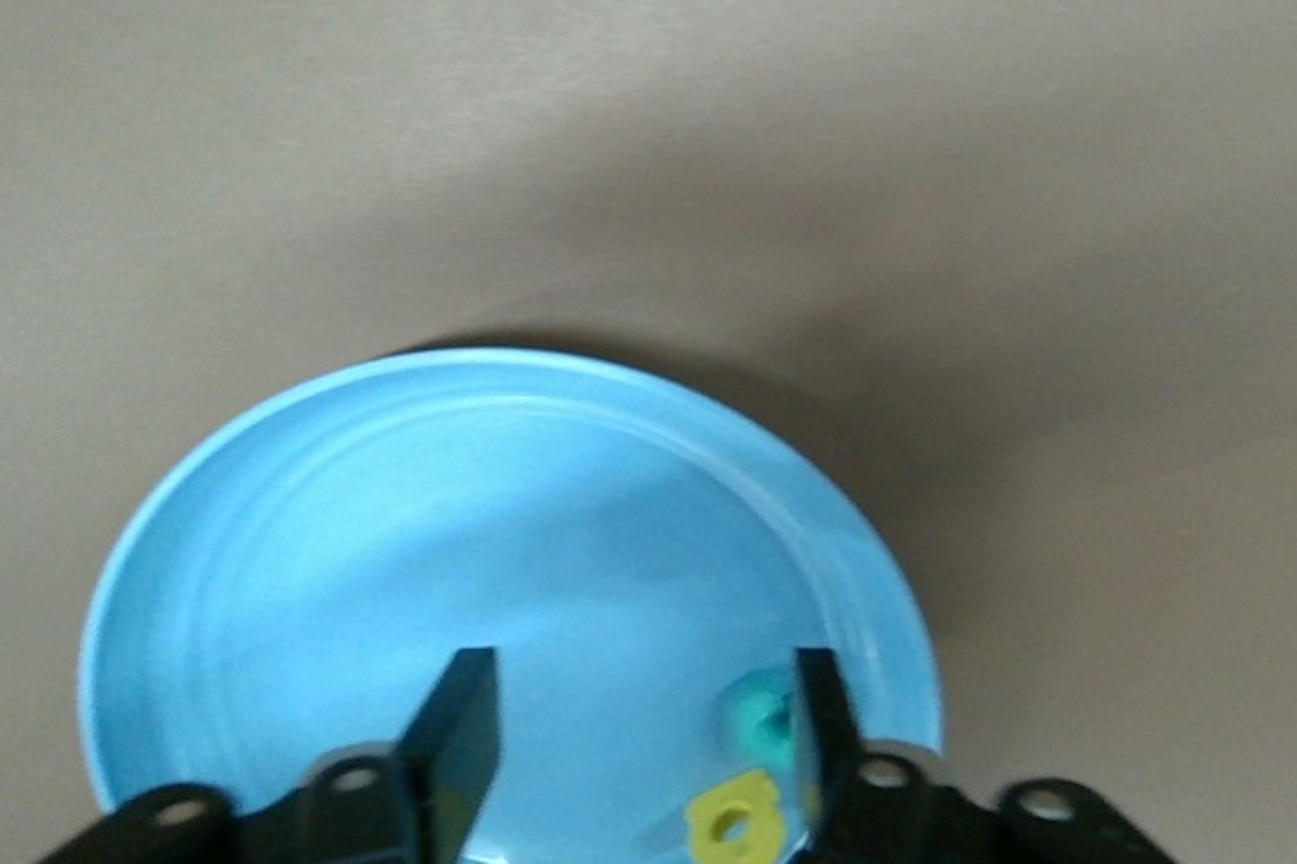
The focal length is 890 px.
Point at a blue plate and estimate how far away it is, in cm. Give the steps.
Pixel: (567, 512)
Opposite edges: (88, 622), (922, 622)
Size in pixels = 922 − 88 = 834 px
Actual size ≈ 18.2 cm
Depth = focal length × actual size / size in pixels = 890 × 18.2 / 834 = 19.4 cm
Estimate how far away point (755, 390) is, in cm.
20.9
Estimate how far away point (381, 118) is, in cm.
19.1
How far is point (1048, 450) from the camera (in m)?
0.214
